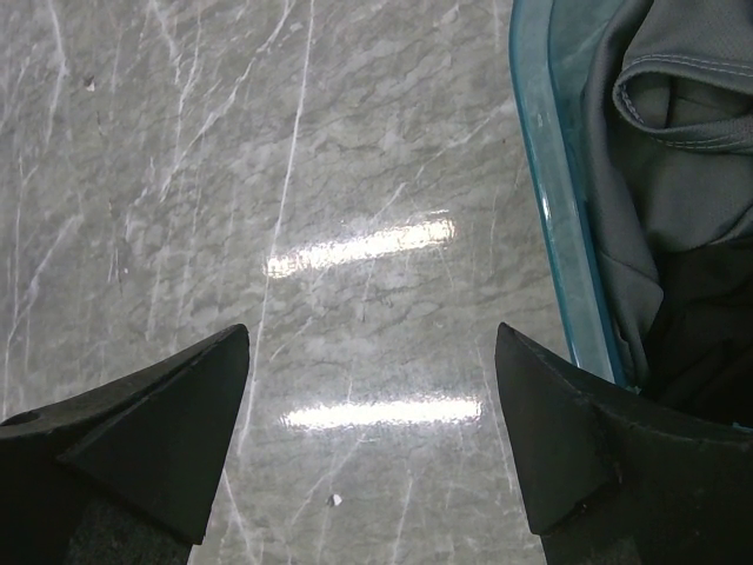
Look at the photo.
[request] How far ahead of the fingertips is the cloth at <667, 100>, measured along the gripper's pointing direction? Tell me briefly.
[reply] Roughly 8.4 cm.
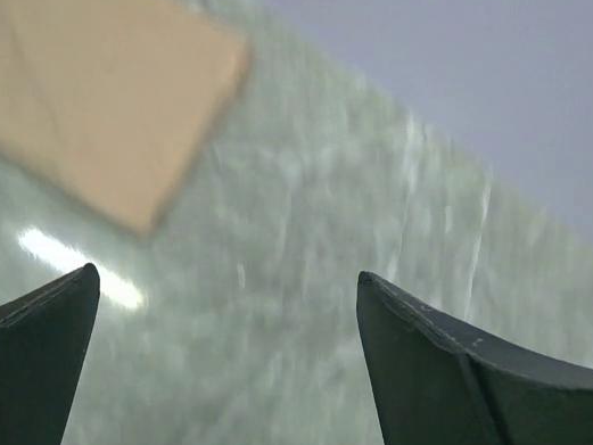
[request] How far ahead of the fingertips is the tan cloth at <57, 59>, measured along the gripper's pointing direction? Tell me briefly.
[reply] Roughly 30.0 cm.
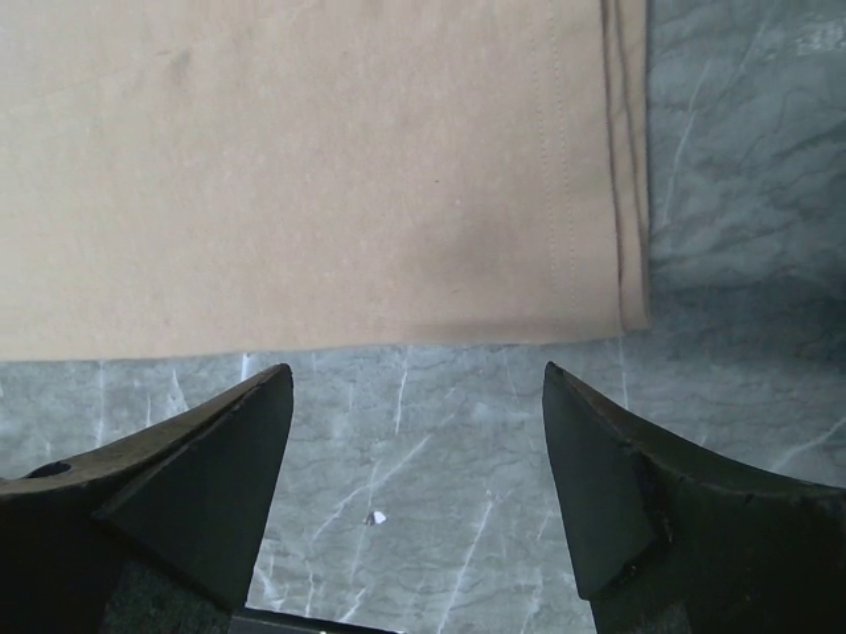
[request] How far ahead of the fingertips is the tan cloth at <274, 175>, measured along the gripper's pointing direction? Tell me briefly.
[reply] Roughly 9.1 cm.
